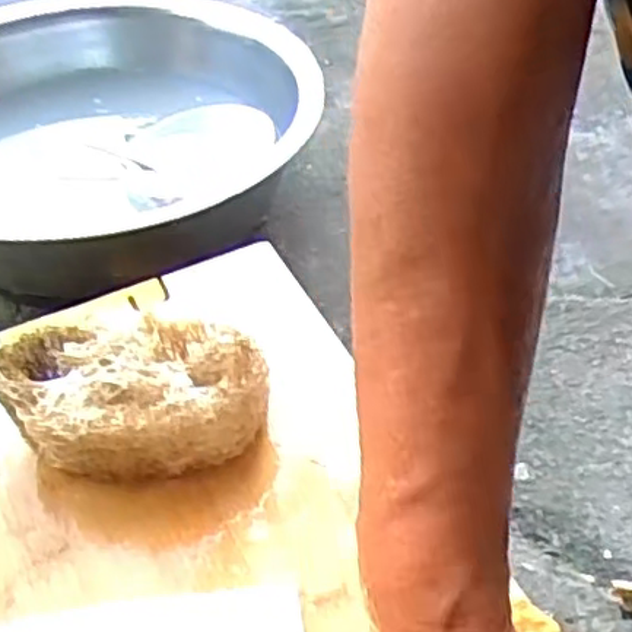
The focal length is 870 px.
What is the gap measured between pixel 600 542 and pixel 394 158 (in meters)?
0.341

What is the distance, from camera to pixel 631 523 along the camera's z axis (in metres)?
0.502

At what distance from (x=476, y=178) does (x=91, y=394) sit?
0.253 meters

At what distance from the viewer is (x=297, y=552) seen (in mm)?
428

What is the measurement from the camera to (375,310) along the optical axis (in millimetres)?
239

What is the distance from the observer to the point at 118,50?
79.4cm

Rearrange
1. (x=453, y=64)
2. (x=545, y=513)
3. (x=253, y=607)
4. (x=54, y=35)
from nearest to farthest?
(x=453, y=64) < (x=253, y=607) < (x=545, y=513) < (x=54, y=35)

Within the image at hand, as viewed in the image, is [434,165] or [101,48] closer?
[434,165]

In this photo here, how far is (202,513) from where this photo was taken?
45.3cm

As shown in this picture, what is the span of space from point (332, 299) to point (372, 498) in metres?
0.436

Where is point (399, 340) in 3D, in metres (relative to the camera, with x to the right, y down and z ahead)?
(0.022, 0.007, 0.234)

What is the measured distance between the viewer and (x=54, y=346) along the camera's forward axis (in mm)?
433

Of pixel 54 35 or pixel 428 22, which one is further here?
pixel 54 35

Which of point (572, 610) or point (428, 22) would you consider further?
point (572, 610)

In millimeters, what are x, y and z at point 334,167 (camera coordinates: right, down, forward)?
(16, -131, 783)

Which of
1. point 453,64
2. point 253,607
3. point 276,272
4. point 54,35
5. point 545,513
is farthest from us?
point 54,35

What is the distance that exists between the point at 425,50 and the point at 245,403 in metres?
0.243

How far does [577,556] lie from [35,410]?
0.300 meters

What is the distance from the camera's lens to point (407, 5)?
0.224m

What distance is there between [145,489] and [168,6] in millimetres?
490

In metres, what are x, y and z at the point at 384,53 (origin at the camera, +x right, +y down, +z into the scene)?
(0.017, -0.067, 0.229)

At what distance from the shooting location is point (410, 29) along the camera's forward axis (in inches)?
8.82

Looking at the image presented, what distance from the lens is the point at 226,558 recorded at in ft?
1.410
